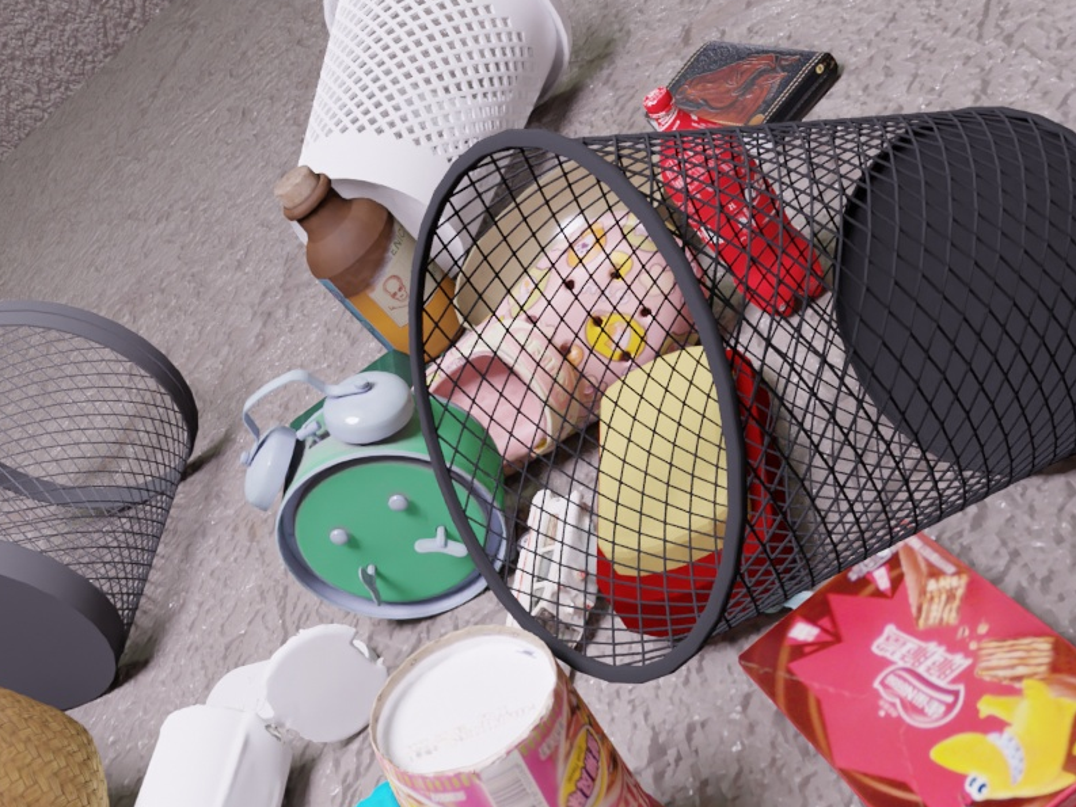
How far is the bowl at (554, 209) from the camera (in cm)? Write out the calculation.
Opposite edges: (454, 298), (644, 152)
True size ≈ 14.8 cm
Size in the image = √((644 - 454)² + (298 - 152)²) = 240 px
Focal length ≈ 1250 px
Depth = focal length × true size / size in the image = 1250 × 14.8 / 240 = 77.1 cm
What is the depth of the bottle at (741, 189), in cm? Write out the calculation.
Opposite edges: (648, 93), (805, 301)
True size ≈ 12.9 cm
Size in the image = √((805 - 648)² + (301 - 93)²) = 261 px
Depth = focal length × true size / size in the image = 1250 × 12.9 / 261 = 61.8 cm
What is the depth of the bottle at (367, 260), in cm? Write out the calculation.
Opposite edges: (287, 172), (448, 346)
True size ≈ 16.2 cm
Size in the image = √((448 - 287)² + (346 - 172)²) = 237 px
Depth = focal length × true size / size in the image = 1250 × 16.2 / 237 = 85.4 cm
